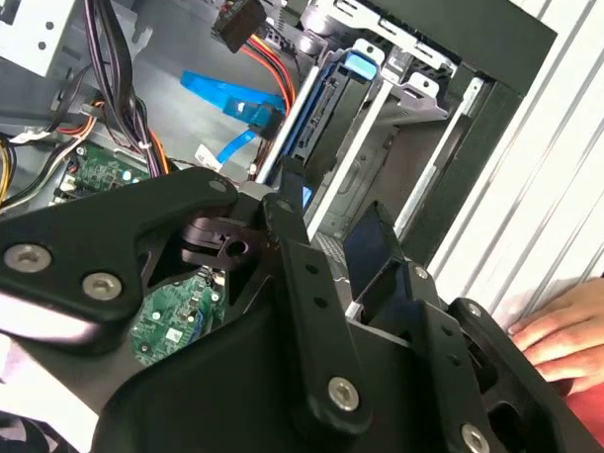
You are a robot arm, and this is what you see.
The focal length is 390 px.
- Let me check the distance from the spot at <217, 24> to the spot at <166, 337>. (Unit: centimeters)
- ~29.9 centimeters
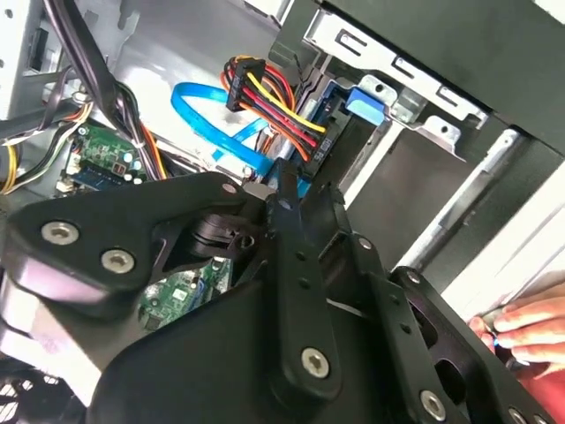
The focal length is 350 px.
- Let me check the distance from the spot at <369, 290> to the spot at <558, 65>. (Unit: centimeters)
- ~11.7 centimeters
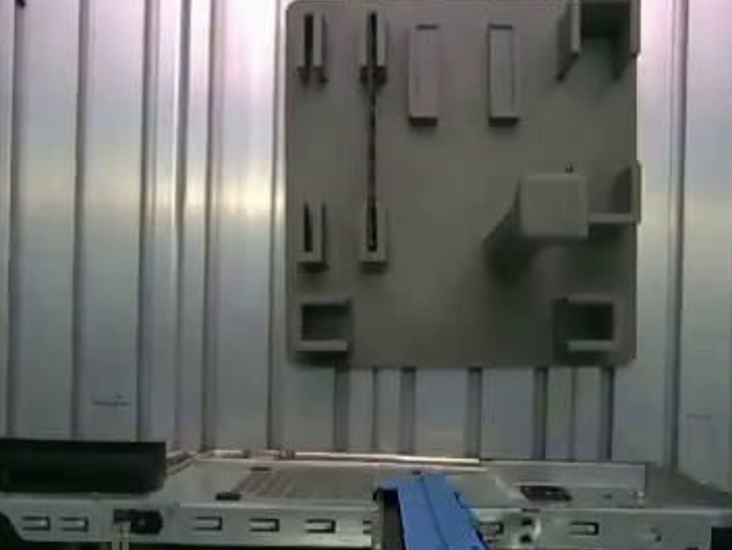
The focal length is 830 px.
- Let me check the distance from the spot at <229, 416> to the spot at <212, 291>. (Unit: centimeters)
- ~7.6 centimeters
